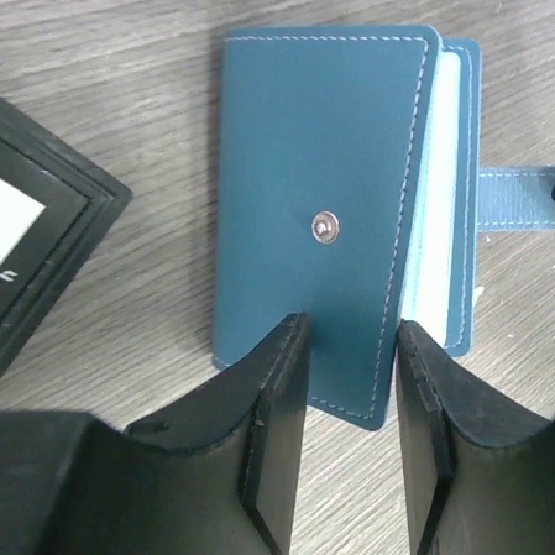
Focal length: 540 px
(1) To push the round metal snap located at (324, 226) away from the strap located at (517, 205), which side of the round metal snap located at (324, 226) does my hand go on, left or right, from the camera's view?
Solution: right
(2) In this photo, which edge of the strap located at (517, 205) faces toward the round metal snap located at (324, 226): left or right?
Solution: left
